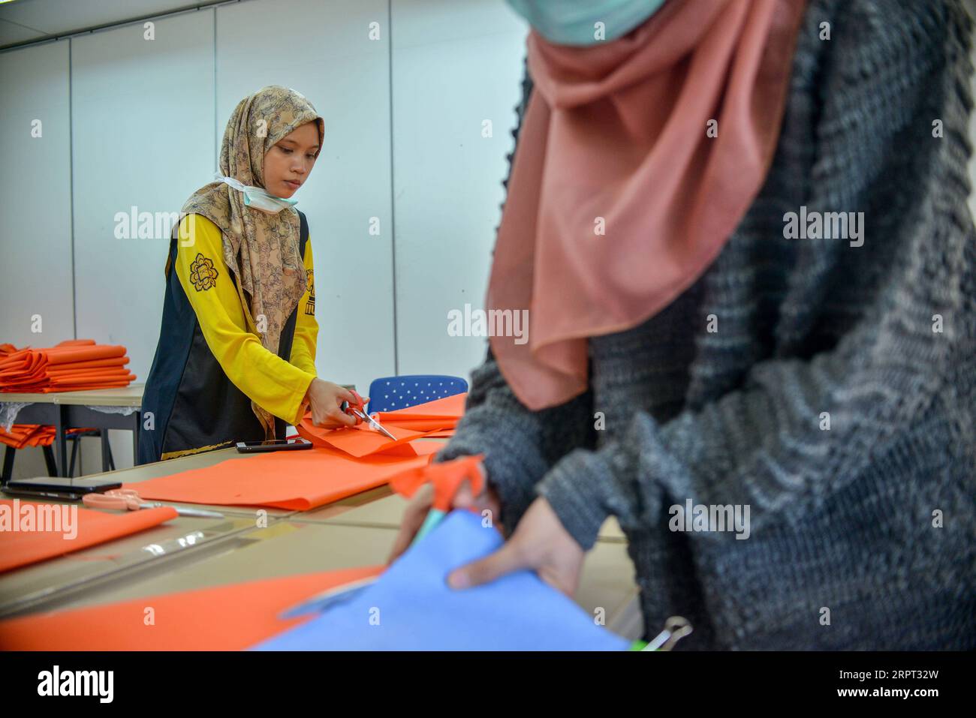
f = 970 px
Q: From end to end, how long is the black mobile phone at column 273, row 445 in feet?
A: roughly 0.4 feet
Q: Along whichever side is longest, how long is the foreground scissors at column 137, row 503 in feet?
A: roughly 0.7 feet
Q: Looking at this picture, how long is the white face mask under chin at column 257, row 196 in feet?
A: roughly 0.6 feet
